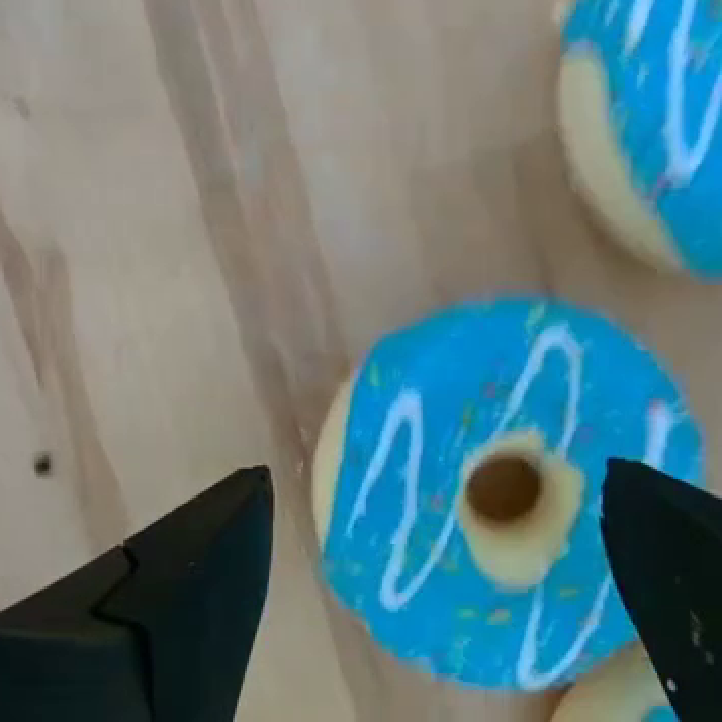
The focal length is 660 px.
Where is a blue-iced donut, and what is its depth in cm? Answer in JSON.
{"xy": [502, 502], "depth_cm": 13.8}
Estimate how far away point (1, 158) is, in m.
0.14
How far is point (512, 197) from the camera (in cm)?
15.2
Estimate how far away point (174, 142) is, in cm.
14.6
